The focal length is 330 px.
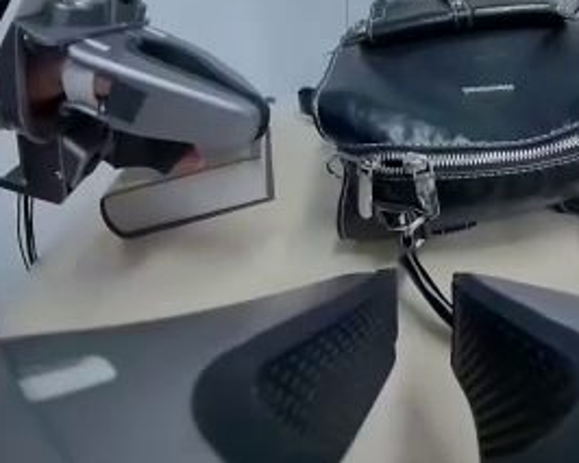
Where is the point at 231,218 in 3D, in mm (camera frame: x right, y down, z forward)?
(-53, -11, 326)

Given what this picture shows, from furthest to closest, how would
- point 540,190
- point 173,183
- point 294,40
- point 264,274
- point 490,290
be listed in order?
point 294,40 > point 173,183 > point 264,274 > point 540,190 > point 490,290

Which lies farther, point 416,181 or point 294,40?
point 294,40

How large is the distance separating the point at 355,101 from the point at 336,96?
0.042 ft

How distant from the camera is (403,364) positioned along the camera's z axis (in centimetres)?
16.6

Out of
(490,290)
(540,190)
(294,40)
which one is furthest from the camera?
(294,40)

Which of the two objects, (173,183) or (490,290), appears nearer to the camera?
(490,290)

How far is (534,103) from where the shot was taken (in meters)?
0.143

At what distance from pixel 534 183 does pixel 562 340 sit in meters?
0.116

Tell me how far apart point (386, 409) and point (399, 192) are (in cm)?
10.7

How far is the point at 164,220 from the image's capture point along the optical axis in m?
0.318

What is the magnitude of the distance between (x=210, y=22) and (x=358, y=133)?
1.065 meters

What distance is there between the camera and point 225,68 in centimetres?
19.6

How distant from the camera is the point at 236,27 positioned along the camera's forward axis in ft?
3.495

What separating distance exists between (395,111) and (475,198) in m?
0.069

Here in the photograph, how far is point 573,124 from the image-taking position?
12.0cm

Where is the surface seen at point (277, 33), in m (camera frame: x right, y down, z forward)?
(-0.095, -0.763, 1.194)

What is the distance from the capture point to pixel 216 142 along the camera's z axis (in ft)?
0.560

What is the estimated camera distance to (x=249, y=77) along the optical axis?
46.27 inches

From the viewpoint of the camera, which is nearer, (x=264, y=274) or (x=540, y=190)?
(x=540, y=190)

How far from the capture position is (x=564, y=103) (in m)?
0.128

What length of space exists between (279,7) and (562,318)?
1.414m

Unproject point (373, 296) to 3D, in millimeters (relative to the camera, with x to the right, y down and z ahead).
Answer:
(25, 21, 106)
